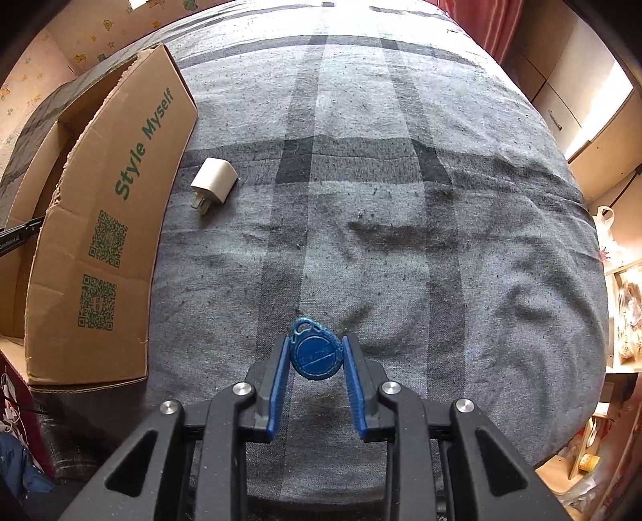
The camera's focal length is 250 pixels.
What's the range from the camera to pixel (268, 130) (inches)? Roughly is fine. It's 8 inches away.
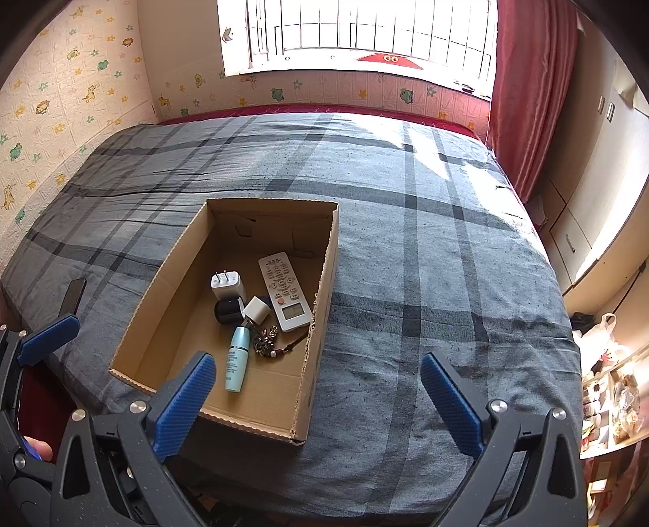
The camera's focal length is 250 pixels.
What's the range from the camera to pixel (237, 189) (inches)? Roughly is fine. It's 22 inches away.
